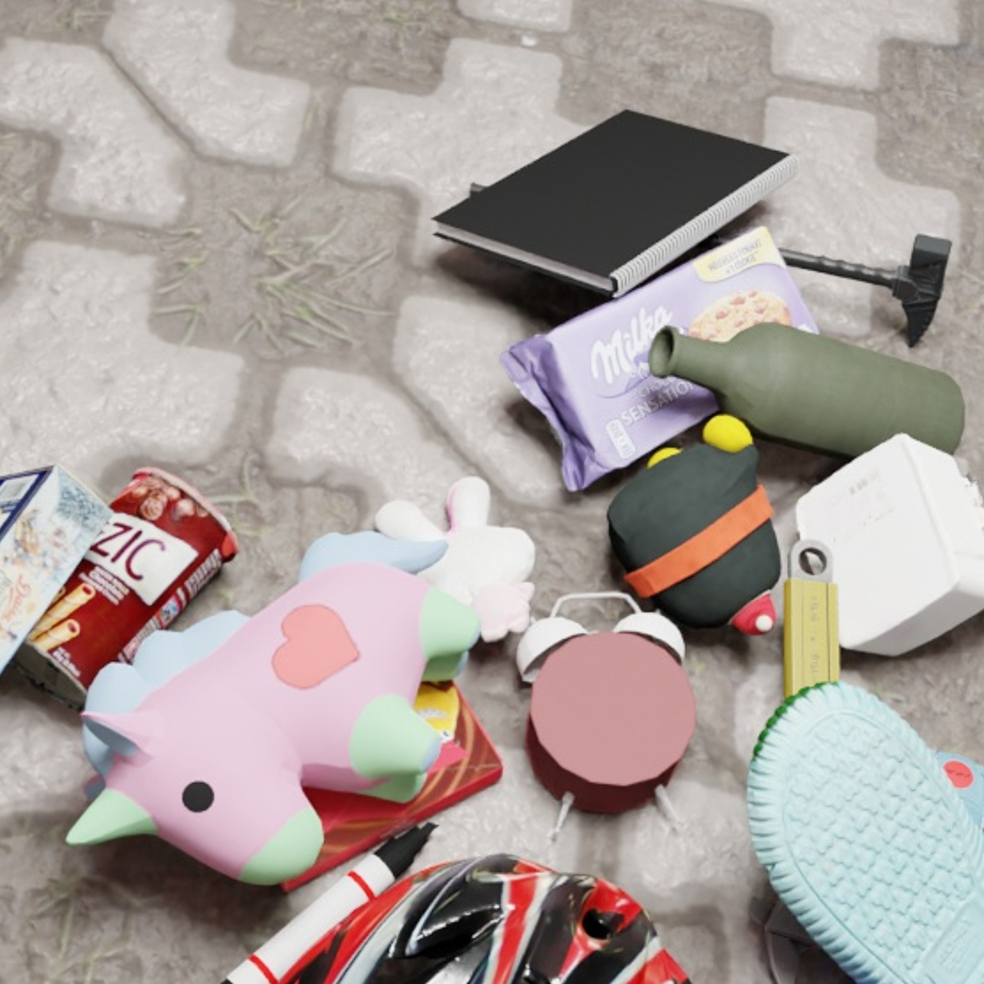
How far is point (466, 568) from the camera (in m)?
0.924
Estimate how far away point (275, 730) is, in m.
0.773
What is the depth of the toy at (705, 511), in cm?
95.3
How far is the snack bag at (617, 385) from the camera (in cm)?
101.9
